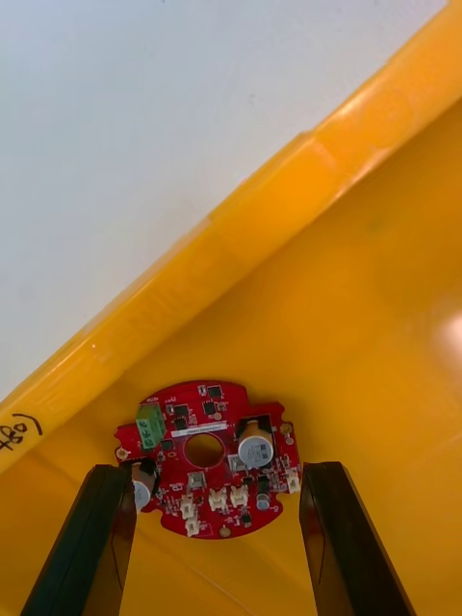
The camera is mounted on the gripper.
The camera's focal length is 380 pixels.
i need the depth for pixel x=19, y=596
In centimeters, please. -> 16 cm.
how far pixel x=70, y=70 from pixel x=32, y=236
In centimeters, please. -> 7 cm.
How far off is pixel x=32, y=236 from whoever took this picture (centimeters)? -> 16 cm.
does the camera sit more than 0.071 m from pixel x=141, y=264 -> Yes.
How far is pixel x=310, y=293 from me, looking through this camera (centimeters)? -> 16 cm.
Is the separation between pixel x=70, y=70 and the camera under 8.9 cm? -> No.
